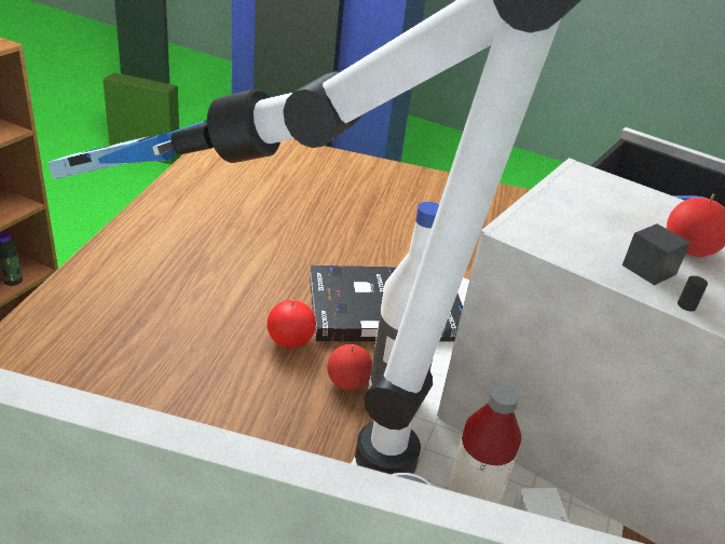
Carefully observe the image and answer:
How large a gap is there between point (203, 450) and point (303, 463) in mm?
47

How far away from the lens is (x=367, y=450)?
2.806 feet

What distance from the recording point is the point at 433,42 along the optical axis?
59.8cm

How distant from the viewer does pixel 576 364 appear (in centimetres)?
79.3

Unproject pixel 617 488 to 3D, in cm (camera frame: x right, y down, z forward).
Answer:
(29.4, 25.0, 83.2)

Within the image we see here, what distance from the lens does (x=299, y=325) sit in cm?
100.4

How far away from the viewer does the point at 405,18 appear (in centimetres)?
235.7

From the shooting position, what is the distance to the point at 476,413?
770mm

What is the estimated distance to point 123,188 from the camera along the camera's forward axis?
9.250 feet

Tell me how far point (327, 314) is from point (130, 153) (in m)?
0.40

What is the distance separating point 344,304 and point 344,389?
167 millimetres

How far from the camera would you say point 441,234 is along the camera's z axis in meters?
0.67

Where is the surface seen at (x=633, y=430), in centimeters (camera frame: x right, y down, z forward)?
(29.6, 17.2, 78.5)

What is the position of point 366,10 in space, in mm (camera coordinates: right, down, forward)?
(12, -851, 2350)

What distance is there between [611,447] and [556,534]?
0.54 meters

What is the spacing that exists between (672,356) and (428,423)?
13.34 inches

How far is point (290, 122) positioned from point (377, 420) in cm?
34.3

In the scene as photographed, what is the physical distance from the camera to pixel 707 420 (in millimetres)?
729
